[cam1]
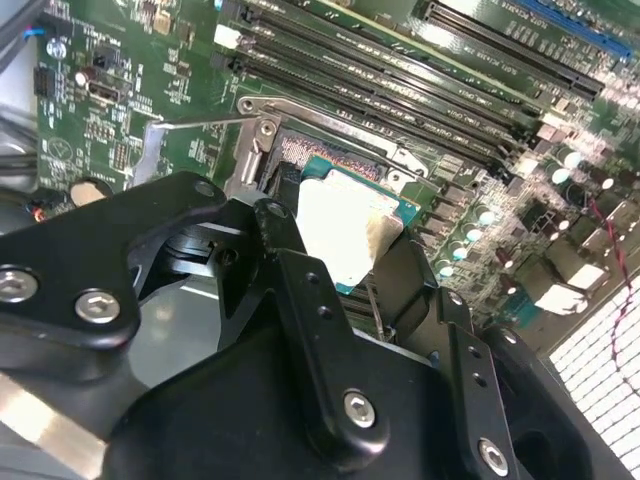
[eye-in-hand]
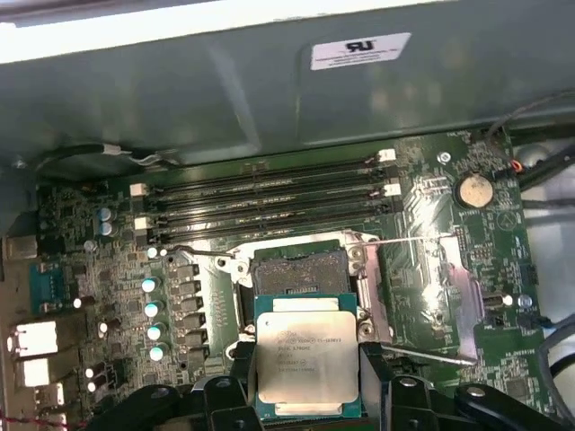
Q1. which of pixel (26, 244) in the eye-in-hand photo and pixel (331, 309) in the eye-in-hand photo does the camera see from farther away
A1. pixel (26, 244) in the eye-in-hand photo

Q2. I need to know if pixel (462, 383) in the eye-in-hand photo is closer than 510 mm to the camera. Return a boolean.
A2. True

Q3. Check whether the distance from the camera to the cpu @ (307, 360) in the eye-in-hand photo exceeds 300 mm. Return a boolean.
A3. False

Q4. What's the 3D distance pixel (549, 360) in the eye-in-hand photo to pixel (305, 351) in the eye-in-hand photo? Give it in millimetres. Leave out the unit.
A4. 180

